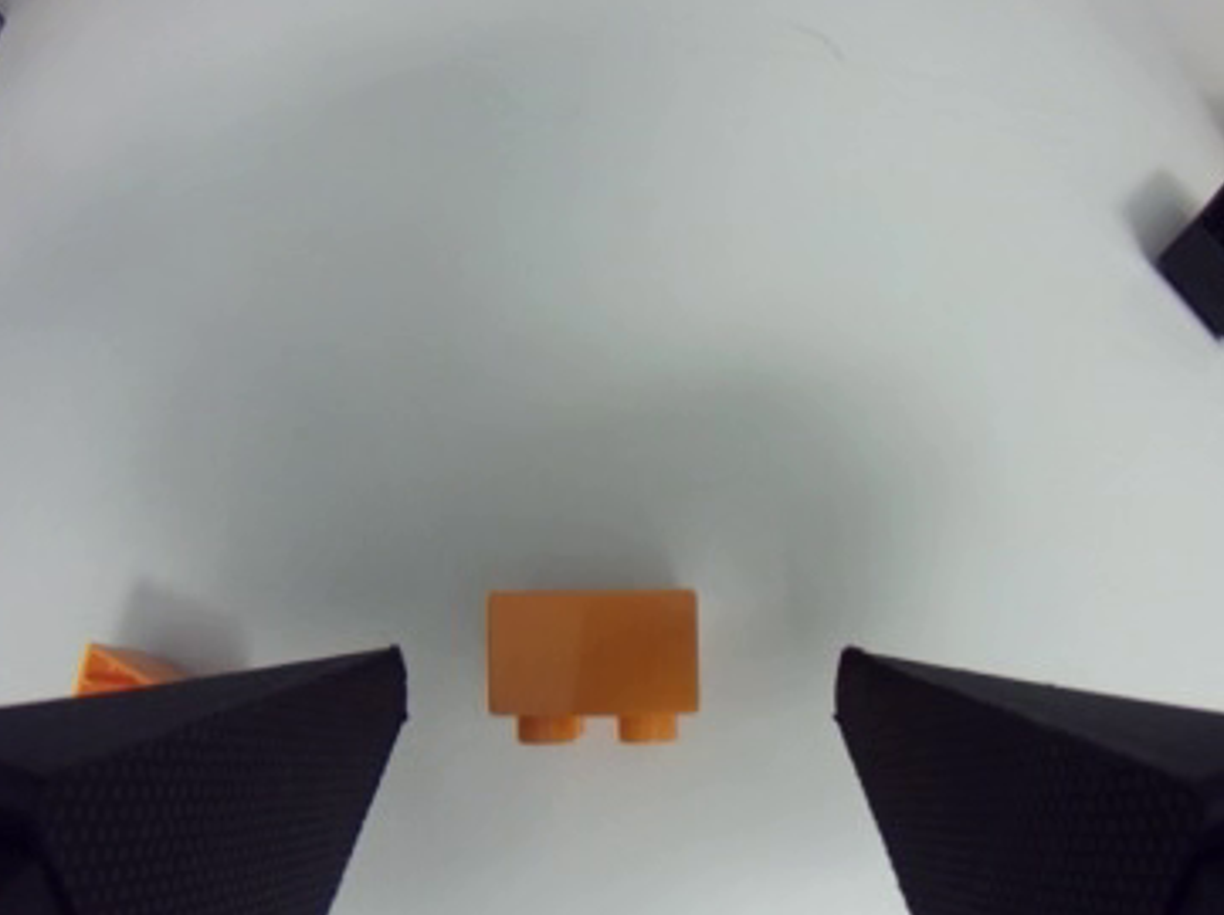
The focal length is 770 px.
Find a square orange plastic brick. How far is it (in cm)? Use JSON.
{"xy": [588, 645], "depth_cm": 11.2}
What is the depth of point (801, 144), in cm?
17.5
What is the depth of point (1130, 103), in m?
0.182
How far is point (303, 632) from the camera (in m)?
0.145
